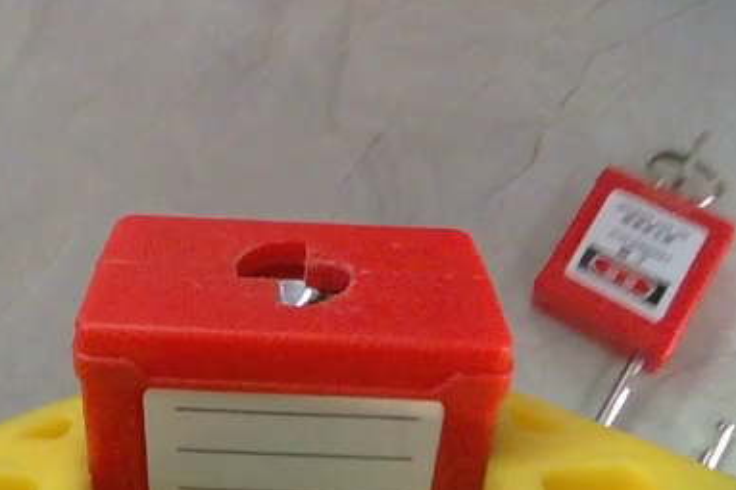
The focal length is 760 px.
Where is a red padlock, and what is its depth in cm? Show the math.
Position in the image: (298, 383)
Edges: (85, 413), (496, 413)
Size in pixels = 496 - 85 = 411 px
Physical size ≈ 3.6 cm
Distance = focal length · physical size / size in pixels = 760 · 3.6 / 411 = 6.7 cm
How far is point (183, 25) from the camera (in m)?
0.321
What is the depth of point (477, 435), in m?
0.066
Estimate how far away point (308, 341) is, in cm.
6.3
